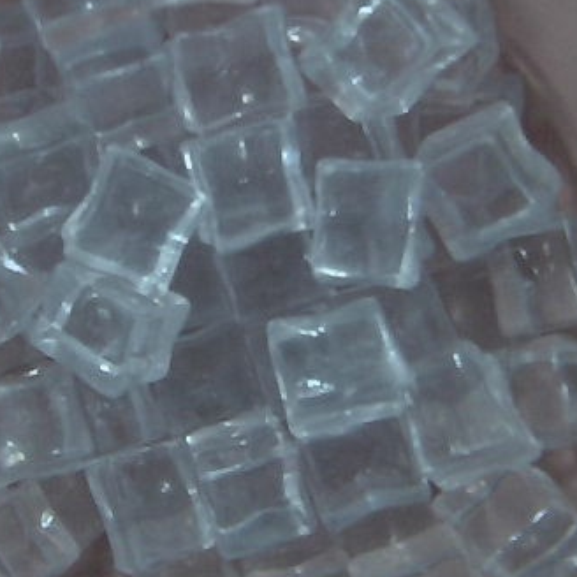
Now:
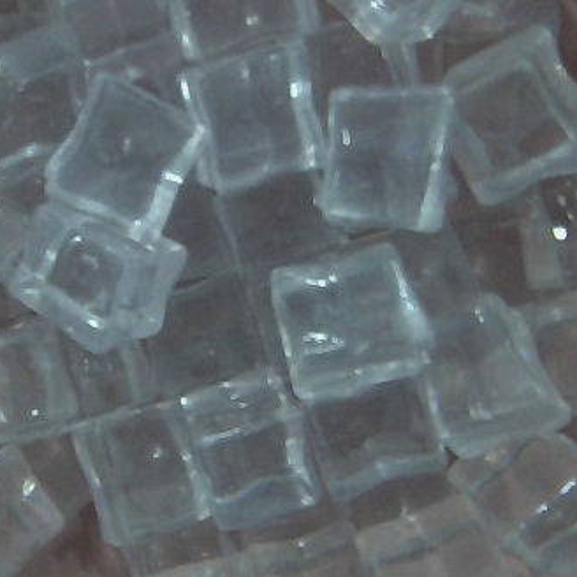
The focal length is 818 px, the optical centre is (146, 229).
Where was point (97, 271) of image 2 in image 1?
[109, 322]
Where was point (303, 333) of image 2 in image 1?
[297, 378]
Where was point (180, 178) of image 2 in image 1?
[183, 238]
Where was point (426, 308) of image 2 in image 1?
[407, 355]
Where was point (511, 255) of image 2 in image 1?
[483, 305]
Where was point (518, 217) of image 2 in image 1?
[489, 270]
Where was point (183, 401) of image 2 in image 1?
[188, 440]
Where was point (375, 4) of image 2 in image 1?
[356, 81]
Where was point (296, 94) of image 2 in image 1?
[287, 163]
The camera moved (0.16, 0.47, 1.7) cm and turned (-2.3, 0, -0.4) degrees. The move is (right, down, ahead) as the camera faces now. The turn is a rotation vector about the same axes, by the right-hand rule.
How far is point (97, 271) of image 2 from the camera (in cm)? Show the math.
In image 1: (109, 322)
Lens distortion: small
With the camera's turn undone = (109, 322) rotated by (2.3, 0, 0.4) degrees = (109, 289)
Parallax in y = 289 - 271 = 18 px
Pixels from centre = 289 - 229 = 60 px
Depth = (focal length · move down - pixels from centre · move ahead) / parallax = (818 · 0.47 - 60 · 1.7) / 18 = (384.46 - 102) / 18 = 282.46 / 18 = 15.7 cm
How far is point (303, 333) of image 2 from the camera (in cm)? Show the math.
In image 1: (297, 378)
Lens distortion: small
With the camera's turn undone = (297, 378) rotated by (2.3, 0, 0.4) degrees = (295, 345)
Parallax in y = 345 - 333 = 12 px
Pixels from centre = 345 - 229 = 116 px
Depth = (focal length · move down - pixels from centre · move ahead) / parallax = (818 · 0.47 - 116 · 1.7) / 12 = (384.46 - 197.2) / 12 = 187.26 / 12 = 15.6 cm
